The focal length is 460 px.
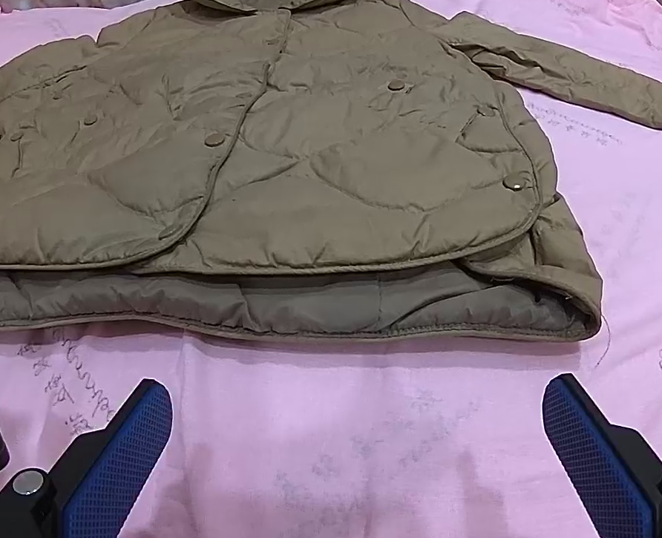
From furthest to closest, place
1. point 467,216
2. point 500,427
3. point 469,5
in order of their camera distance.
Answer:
point 469,5 → point 467,216 → point 500,427

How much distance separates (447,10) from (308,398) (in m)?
0.606

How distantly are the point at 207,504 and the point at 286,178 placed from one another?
0.561 ft

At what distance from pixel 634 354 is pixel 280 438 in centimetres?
17.6

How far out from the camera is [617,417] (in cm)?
17.2

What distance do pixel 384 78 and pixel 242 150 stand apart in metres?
0.152

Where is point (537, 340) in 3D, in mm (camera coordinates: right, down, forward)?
(92, 33, 190)

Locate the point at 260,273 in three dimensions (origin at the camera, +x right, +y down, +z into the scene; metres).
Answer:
(-0.032, 0.002, 0.206)

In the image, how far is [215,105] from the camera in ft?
1.073

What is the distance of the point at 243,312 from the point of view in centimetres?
19.7

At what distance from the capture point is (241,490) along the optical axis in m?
0.164

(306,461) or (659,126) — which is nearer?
(306,461)

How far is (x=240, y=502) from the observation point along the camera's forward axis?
6.33 inches

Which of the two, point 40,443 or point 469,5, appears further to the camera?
point 469,5

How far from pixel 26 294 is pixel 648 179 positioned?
16.95 inches

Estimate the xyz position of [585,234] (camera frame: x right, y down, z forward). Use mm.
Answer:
(161, -21, 260)

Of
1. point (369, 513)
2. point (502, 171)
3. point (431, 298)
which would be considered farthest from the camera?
point (502, 171)

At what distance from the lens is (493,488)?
15.9 centimetres

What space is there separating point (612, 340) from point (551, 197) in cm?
9.0

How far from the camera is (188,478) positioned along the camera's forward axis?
16.7cm

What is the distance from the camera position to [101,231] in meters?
0.218

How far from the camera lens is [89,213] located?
22.8 cm

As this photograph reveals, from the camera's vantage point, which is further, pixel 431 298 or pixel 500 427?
pixel 431 298
